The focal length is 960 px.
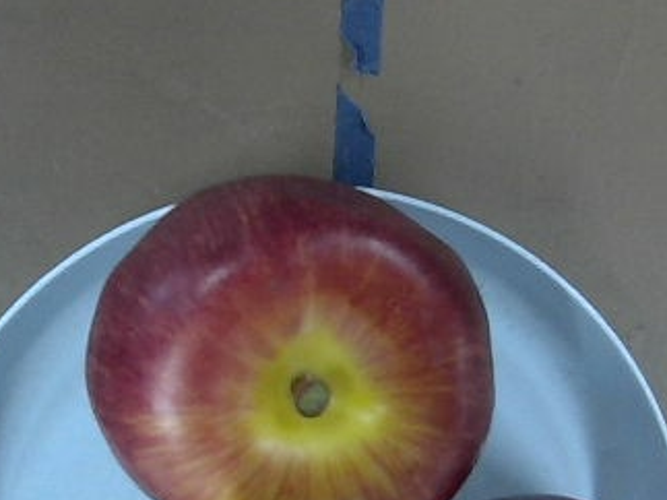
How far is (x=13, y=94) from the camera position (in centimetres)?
22.8

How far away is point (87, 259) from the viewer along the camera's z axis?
211 millimetres

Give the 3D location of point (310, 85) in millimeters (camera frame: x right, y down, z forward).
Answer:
(-6, -39, 234)

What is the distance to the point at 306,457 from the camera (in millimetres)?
164

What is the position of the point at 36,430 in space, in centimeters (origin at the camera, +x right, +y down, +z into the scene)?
(-7.2, 4.4, 22.6)

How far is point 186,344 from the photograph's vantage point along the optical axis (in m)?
0.162

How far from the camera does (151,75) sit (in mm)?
231

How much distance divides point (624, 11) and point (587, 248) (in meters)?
0.057

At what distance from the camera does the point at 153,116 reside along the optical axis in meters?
0.231

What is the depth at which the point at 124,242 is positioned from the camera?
0.697 feet

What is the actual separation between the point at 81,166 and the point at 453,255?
99 millimetres

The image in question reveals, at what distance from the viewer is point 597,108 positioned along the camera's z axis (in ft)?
0.788

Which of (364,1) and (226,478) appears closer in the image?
(226,478)

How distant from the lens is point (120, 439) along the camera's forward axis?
16.9 cm

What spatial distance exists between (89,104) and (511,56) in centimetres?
10.2

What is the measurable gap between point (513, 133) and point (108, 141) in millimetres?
98

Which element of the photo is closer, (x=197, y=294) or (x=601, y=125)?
(x=197, y=294)

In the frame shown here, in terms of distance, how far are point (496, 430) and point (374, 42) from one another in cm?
9.8

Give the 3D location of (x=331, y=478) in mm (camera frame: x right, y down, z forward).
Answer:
(0, 40, 164)

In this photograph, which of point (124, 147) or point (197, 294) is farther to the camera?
point (124, 147)

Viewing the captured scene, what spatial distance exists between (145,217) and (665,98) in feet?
0.423
